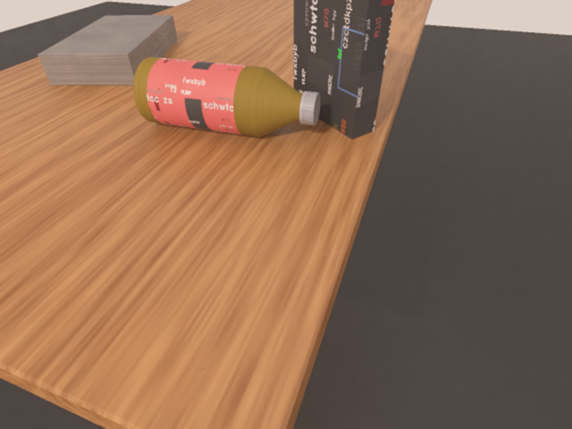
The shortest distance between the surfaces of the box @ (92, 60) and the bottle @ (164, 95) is 4 inches.
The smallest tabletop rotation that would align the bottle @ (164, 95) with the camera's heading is 73°.
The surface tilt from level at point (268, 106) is 73°.
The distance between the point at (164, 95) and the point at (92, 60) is 8 inches.
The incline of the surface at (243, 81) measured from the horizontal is 34°.
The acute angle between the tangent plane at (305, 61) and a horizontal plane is 90°.
